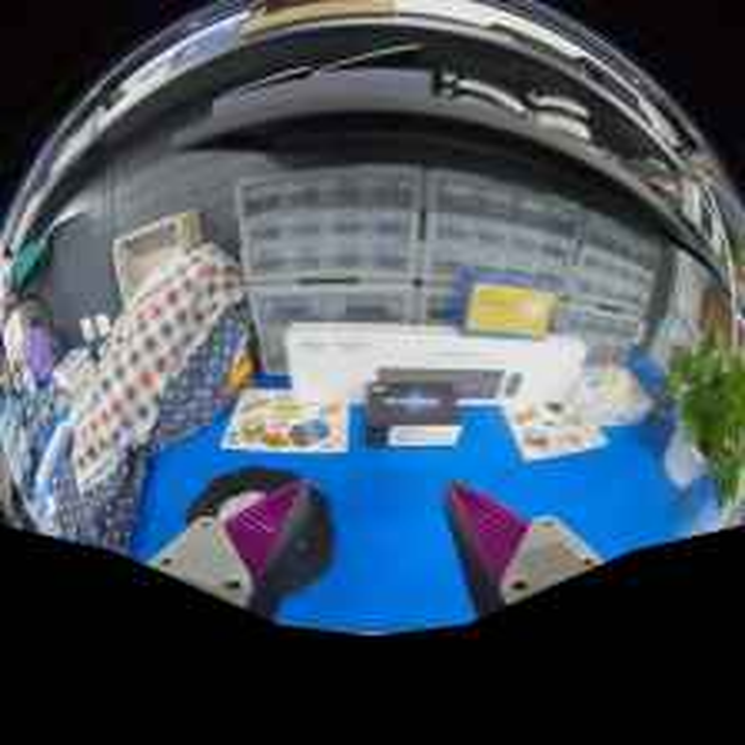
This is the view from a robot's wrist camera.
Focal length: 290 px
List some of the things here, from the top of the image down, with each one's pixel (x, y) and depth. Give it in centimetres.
- clear plastic drawer cabinet: [360, 221]; 39.7 cm
- clear plastic drawer cabinet: [470, 221]; 38.4 cm
- wicker basket: [151, 247]; 52.3 cm
- yellow and blue box: [490, 304]; 39.8 cm
- clear plastic drawer cabinet: [434, 304]; 46.9 cm
- clear plastic drawer cabinet: [274, 310]; 48.4 cm
- clear plastic drawer cabinet: [610, 334]; 49.0 cm
- white keyboard box: [327, 360]; 46.4 cm
- small black box: [397, 414]; 42.8 cm
- sticker sheet: [264, 420]; 47.8 cm
- sticker sheet: [537, 430]; 45.7 cm
- black round mat: [317, 537]; 31.5 cm

